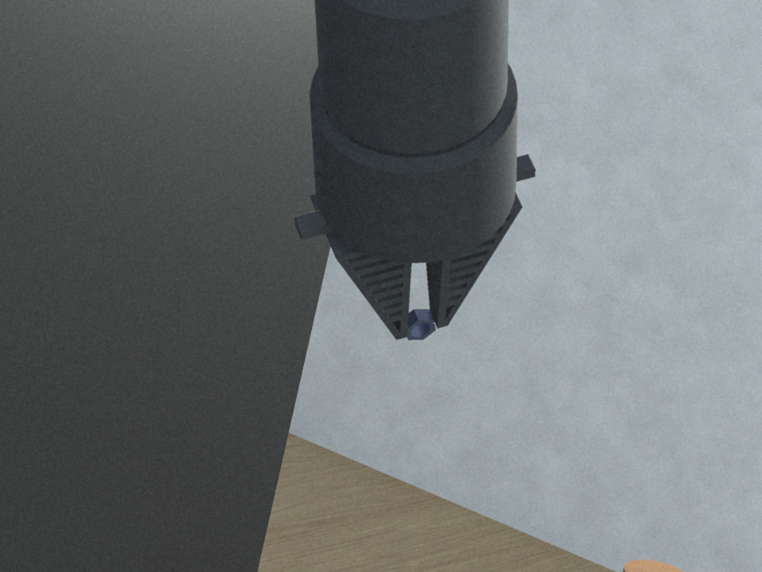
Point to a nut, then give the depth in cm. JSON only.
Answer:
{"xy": [420, 324], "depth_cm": 130.7}

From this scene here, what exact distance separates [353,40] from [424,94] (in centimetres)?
3.5

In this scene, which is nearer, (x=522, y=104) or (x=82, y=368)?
(x=82, y=368)

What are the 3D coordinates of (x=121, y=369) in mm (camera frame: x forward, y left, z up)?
(1511, 129, -42)

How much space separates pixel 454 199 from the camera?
1178 millimetres

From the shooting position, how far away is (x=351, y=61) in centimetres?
113.0

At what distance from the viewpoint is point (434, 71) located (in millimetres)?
1124

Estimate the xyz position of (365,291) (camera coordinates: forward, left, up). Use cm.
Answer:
(125.1, 0.6, -0.2)

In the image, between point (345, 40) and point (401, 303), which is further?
point (401, 303)

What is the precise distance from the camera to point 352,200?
118.7 cm

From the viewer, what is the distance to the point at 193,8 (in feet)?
4.778

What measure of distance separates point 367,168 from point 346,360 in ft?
9.186

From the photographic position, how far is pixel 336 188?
3.905 ft

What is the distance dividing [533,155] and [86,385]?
7.603 ft

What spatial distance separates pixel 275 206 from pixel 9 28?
0.236 m

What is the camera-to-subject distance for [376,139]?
115.6 cm

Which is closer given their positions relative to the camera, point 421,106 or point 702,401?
point 421,106

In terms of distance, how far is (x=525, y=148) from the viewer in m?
3.782
